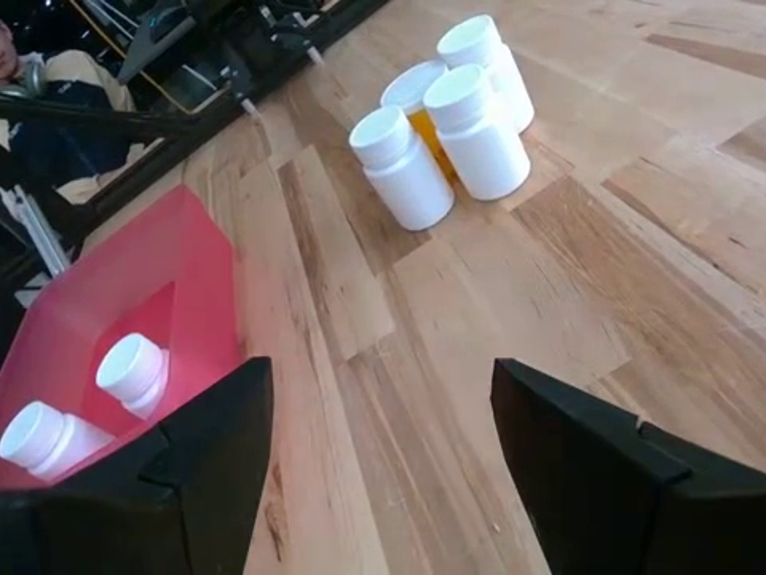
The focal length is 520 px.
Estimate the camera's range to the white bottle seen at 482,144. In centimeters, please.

Roughly 28.8 cm from the viewpoint.

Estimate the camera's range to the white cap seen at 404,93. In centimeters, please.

Roughly 31.7 cm from the viewpoint.

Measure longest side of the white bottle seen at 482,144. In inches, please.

It comes to about 3.0 in.

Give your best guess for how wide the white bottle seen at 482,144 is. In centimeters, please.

Approximately 3.8 cm.

